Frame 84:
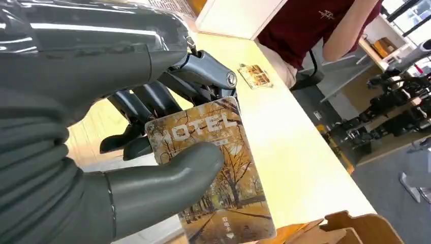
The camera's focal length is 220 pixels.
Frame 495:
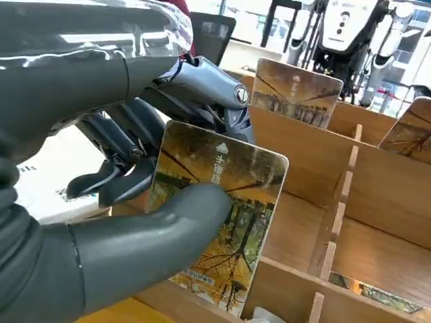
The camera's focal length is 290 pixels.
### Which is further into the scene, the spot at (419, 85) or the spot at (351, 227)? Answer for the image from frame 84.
My answer is the spot at (419, 85).

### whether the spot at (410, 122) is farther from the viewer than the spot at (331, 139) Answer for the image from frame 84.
No

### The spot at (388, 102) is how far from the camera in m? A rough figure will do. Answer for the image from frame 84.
It's roughly 1.7 m from the lens.

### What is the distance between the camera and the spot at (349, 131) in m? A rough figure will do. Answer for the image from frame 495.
About 0.2 m.

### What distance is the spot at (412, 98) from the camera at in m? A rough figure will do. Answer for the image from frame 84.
I'd say 1.6 m.

